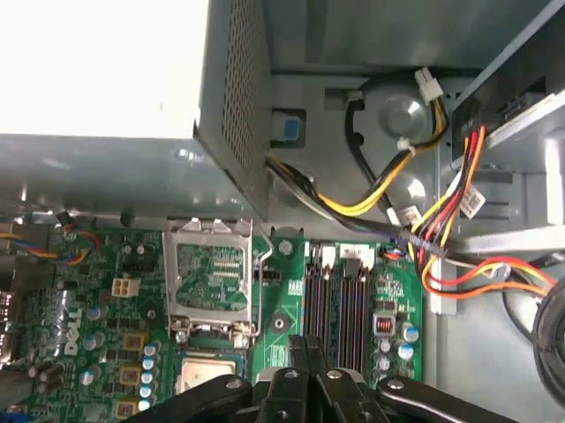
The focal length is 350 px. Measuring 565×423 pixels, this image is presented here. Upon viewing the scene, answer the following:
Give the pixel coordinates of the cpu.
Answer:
(207,374)

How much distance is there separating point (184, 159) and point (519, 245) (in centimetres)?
12.5

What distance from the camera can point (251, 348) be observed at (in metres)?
0.20

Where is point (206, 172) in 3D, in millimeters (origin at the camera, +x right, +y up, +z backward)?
(-21, 12, -94)

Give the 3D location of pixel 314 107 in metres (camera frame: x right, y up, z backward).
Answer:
(0.021, 0.071, -0.225)

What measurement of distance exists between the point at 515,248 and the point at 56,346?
0.796 feet

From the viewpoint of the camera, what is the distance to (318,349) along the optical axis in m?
0.13

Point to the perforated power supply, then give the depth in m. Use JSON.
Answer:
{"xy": [229, 105], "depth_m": 0.095}

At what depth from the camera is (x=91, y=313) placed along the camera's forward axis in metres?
0.20

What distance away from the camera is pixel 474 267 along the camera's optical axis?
7.26 inches

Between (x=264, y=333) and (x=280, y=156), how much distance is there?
0.11 metres

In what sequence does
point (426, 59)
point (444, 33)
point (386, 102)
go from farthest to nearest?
point (386, 102)
point (426, 59)
point (444, 33)

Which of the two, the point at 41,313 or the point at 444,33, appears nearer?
the point at 444,33

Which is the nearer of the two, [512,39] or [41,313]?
[512,39]

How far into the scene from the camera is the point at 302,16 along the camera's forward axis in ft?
0.57

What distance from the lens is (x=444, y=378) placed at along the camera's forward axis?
206mm

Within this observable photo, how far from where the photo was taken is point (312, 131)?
22.4 centimetres

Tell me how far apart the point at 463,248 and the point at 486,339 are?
7.4 cm

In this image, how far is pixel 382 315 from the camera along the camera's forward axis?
0.624 feet

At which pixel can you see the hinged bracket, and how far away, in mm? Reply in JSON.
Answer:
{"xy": [209, 278], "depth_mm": 205}
